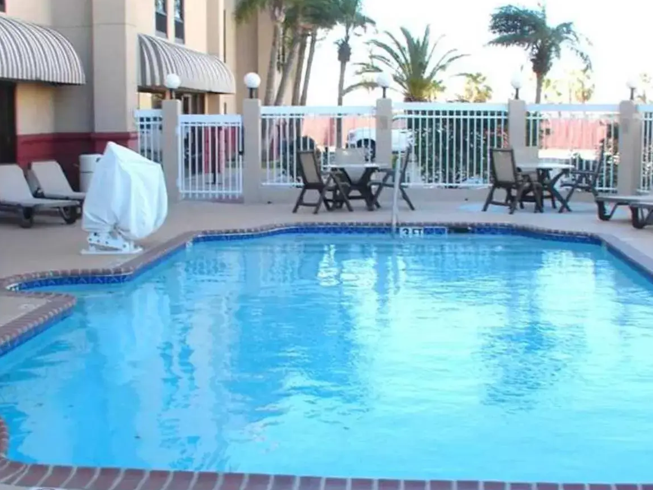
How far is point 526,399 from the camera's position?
788cm

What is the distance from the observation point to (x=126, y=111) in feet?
67.8

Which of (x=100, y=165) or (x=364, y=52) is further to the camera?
(x=364, y=52)

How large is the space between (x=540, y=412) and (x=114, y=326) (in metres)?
4.37

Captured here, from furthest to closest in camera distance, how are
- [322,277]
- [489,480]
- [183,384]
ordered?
[322,277], [183,384], [489,480]

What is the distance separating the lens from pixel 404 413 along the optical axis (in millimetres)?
7518

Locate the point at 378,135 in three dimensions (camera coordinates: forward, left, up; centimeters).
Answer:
(2094, -96, 201)

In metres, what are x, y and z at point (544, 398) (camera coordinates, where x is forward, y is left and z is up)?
(7.91, -1.53, -1.07)

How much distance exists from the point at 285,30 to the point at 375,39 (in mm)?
7605

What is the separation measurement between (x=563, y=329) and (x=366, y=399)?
3.05 metres

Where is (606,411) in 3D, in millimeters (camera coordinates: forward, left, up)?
(7565, -1875, -1113)

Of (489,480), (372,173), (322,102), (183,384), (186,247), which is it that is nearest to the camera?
(489,480)

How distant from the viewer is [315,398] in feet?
26.1

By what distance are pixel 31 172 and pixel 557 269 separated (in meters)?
8.51

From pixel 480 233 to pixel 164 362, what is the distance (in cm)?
926

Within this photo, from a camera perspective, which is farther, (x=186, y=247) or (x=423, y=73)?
(x=423, y=73)

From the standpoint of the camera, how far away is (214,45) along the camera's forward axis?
95.5 ft

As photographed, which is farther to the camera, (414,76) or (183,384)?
(414,76)

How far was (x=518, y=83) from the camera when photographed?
21833 mm

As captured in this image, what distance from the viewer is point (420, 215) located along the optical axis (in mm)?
18834

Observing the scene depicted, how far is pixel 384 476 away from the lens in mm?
6256

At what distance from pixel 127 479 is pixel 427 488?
136 centimetres

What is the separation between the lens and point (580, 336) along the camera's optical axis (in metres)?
9.95
